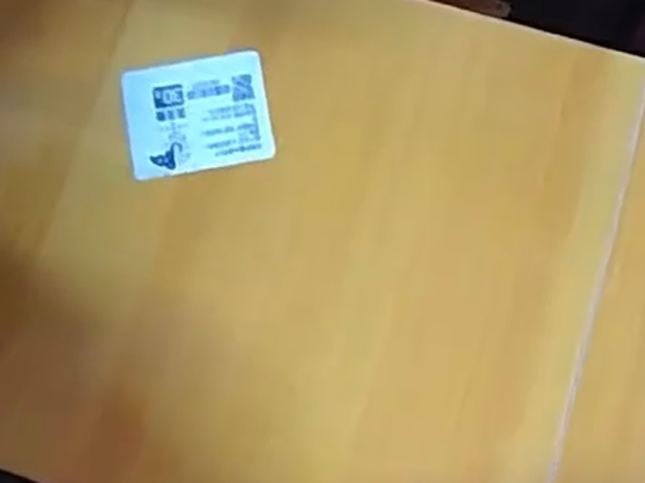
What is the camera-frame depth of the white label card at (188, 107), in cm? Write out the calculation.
Edges: (124, 127), (268, 101)
True span parallel to the image plane ≈ 6.2 cm
Span in the image = √((268 − 124)² + (127 − 101)²) = 146 px
Focal length ≈ 890 px
Distance = focal length × true span ÷ span in the image = 890 × 6.2 ÷ 146 = 37.8 cm
